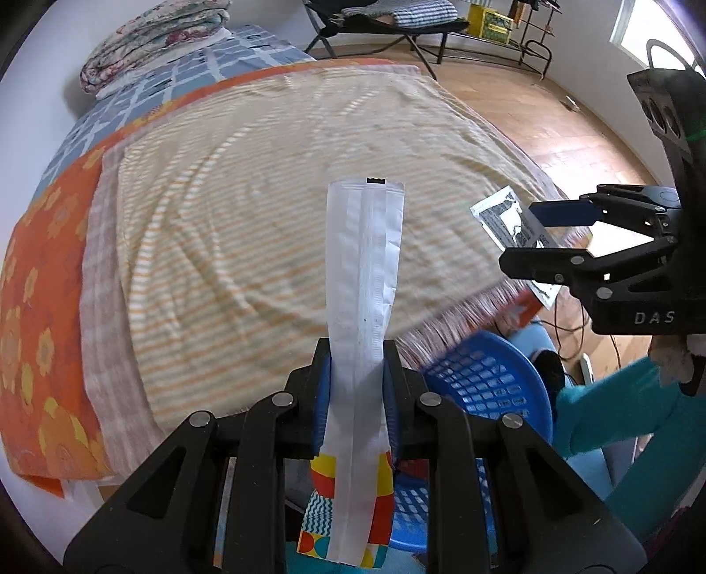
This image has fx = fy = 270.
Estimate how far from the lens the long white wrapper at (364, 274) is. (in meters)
0.119m.
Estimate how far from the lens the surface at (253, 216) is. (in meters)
0.243m.
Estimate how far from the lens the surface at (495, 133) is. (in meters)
0.371m.
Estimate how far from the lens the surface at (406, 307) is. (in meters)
0.216m.
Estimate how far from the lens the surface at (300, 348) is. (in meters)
0.195m.
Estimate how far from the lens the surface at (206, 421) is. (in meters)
0.062m.
